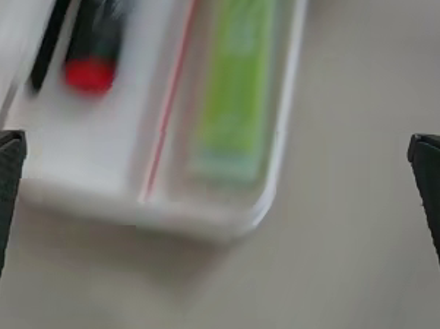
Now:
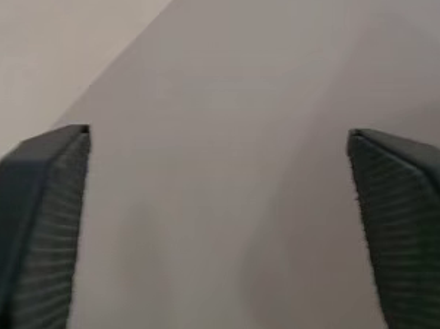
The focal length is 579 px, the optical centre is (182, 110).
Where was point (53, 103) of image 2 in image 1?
out of view
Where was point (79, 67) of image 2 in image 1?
out of view
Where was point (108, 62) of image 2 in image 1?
out of view
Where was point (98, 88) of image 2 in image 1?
out of view
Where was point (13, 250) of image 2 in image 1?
on the gripper
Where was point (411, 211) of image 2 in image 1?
on the gripper
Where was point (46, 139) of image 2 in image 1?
on the gripper
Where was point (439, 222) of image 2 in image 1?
on the gripper
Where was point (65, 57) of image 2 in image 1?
out of view
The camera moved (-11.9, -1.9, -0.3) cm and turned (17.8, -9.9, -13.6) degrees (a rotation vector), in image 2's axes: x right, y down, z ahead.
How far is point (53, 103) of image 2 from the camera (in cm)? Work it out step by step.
In image 1: out of view, so can't triangulate
Estimated depth ≈ 28.5 cm
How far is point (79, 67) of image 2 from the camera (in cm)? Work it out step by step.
In image 1: out of view, so can't triangulate
Estimated depth ≈ 30.0 cm
